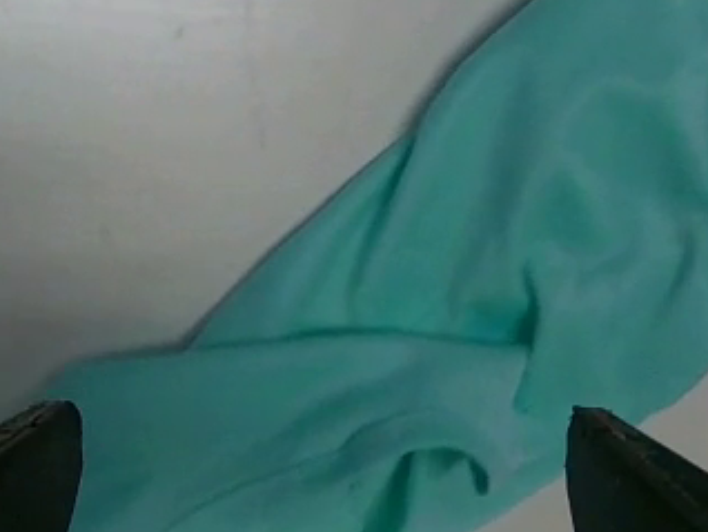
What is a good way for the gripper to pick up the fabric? Pinch a raised fold gently
hey which is further back, the point at <257, 457> or the point at <706, 350> The point at <706, 350>.
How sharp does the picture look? The picture is soft and somewhat blurry, with little fine detail.
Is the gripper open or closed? Open, with its fingers apart
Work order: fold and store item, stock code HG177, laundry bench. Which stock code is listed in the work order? The stock code listed is HG177.
